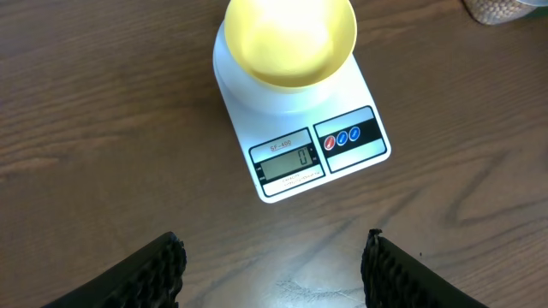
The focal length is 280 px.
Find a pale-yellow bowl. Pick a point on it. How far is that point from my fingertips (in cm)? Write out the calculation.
Where the fingertips would meet: pixel (273, 252), depth ≈ 9.5 cm
Pale-yellow bowl: pixel (289, 38), depth ≈ 28.6 cm
Ahead = object depth − fingertip depth = 28.6 − 9.5 = 19.1 cm
Right of the fingertips ≈ 1.5 cm
Down from the fingertips ≈ -15.3 cm
Straight-line distance = √(ahead² + right² + down²) = √(19.1² + 1.5² + (-15.3)²) = 24.5 cm
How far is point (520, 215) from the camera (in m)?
0.305
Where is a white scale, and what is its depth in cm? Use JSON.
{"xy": [321, 150], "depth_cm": 29.5}
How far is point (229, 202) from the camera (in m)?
0.303
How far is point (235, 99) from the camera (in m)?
0.294
